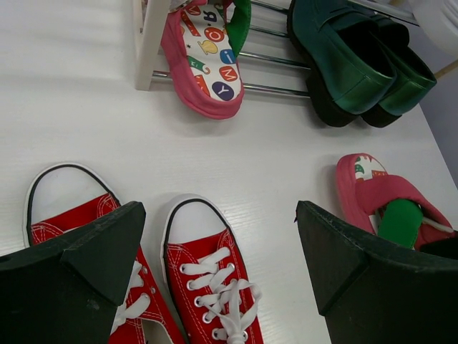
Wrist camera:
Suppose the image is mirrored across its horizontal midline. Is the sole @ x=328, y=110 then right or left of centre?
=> right
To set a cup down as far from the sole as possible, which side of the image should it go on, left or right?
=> left
